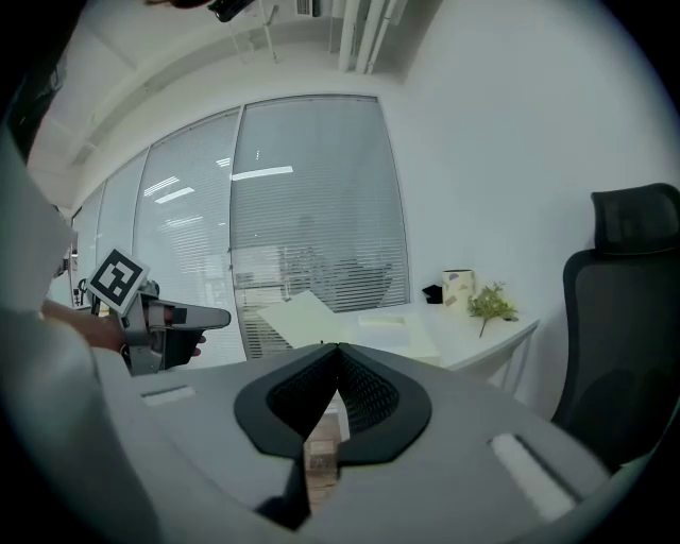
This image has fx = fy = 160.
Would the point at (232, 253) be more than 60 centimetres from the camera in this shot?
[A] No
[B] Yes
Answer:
[B]
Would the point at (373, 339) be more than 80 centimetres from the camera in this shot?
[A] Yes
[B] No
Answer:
[B]
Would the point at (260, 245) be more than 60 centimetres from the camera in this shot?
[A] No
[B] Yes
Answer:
[B]
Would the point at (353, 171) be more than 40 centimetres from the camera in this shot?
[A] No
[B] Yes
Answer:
[B]
